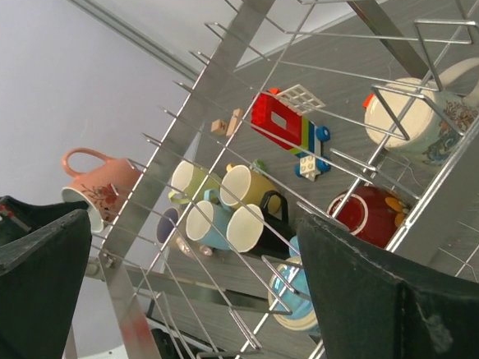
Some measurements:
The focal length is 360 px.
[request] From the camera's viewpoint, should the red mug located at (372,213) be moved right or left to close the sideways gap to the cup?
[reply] Left.
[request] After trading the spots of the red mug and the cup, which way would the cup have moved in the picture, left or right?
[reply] Right.
